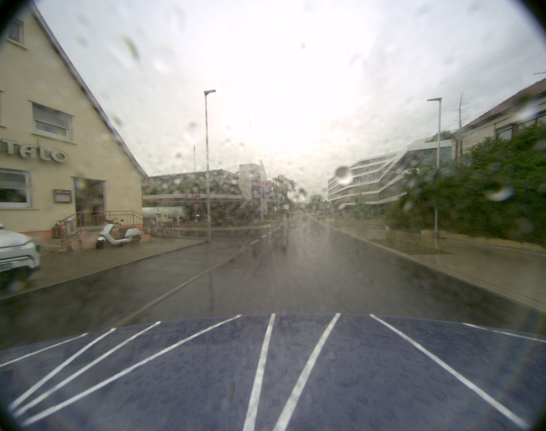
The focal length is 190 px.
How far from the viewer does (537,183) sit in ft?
18.5

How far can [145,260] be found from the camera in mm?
6357

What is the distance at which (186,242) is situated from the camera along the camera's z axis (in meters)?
10.5

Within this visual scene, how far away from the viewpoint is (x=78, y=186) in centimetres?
993

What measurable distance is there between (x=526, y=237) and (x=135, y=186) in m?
17.0

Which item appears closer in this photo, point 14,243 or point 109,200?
point 14,243

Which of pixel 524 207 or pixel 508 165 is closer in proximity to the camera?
pixel 524 207

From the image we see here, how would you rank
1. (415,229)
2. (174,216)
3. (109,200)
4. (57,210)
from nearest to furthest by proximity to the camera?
(57,210)
(109,200)
(415,229)
(174,216)

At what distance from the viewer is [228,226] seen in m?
26.6

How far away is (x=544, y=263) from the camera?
252 inches

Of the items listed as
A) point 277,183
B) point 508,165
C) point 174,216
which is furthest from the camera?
point 277,183

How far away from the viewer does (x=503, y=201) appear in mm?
6863

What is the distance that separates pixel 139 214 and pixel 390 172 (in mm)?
59913

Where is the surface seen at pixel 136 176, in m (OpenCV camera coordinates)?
(-7.41, -2.20, 10.35)

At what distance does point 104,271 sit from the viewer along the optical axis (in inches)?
203

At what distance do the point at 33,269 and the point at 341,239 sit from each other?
41.1 feet

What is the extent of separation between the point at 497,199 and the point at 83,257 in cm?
1505

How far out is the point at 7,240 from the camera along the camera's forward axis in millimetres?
3905

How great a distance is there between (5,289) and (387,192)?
6722cm

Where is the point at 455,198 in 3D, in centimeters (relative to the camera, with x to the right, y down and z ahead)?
(847, -90, 893)

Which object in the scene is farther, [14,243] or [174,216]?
[174,216]

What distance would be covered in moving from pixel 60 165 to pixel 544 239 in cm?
1739

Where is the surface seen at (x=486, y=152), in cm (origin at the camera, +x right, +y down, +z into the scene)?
(919, -281, 829)
